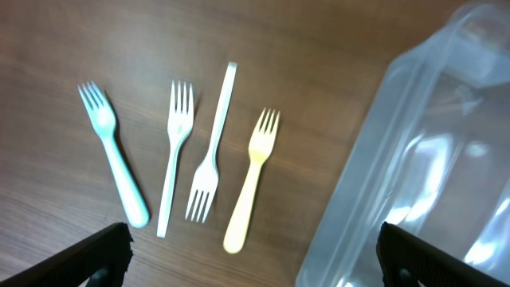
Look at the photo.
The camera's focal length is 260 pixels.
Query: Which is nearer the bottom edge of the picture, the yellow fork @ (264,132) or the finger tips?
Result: The finger tips.
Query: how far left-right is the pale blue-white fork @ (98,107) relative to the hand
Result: Left 167 millimeters.
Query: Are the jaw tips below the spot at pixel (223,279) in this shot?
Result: No.
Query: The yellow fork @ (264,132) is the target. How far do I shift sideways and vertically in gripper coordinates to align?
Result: Right 11 millimeters, down 41 millimeters.
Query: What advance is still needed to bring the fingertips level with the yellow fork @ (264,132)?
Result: 189 millimeters.
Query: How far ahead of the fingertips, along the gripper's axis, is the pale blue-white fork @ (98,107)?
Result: 192 millimeters.
